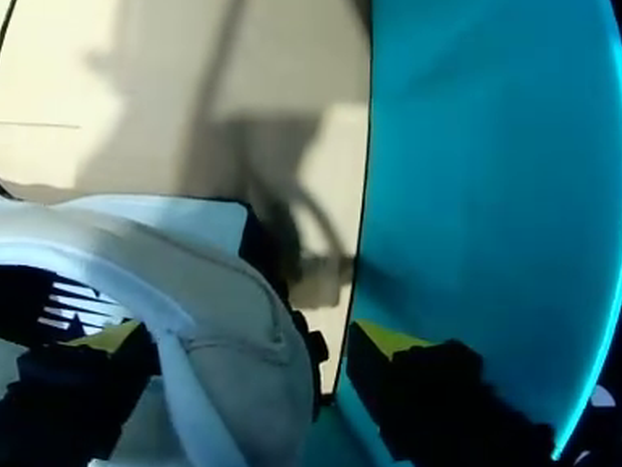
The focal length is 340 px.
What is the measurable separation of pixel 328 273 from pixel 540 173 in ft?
0.395

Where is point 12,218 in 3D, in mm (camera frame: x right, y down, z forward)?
(-73, -2, 61)

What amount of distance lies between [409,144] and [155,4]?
0.470 ft

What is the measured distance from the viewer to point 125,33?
130 mm

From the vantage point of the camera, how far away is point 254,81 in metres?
0.153

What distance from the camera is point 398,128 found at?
146 mm

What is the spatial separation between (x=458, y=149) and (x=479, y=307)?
5.3 cm

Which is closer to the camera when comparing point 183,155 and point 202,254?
point 202,254

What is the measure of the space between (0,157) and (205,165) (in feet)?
0.376

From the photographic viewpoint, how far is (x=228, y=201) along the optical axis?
158mm

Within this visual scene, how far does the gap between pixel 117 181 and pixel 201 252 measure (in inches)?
3.21

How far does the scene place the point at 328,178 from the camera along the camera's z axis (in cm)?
17.1

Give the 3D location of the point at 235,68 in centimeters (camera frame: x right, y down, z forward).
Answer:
(-3.6, -8.0, 15.0)

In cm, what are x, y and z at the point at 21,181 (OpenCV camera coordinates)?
(-14.4, -2.3, 12.5)

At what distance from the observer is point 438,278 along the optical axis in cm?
11.7

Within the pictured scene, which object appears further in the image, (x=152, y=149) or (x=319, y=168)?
(x=319, y=168)

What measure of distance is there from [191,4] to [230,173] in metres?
0.093

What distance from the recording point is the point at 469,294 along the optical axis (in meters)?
0.101

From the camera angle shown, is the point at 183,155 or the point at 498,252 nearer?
the point at 498,252

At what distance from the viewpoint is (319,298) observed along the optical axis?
178 millimetres

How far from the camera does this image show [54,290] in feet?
0.327

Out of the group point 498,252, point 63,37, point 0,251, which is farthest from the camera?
point 63,37

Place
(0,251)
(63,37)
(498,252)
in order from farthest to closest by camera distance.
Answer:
(63,37), (498,252), (0,251)
